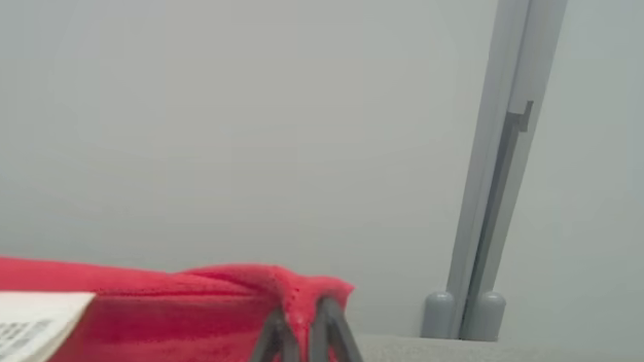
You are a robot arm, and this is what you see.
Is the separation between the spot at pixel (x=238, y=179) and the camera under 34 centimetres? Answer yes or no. no
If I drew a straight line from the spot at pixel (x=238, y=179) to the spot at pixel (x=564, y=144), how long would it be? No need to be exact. Best guess: 40 centimetres.
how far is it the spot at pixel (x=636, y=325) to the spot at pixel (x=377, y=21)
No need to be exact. approx 56 centimetres
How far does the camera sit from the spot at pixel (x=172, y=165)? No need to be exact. 67 centimetres from the camera.
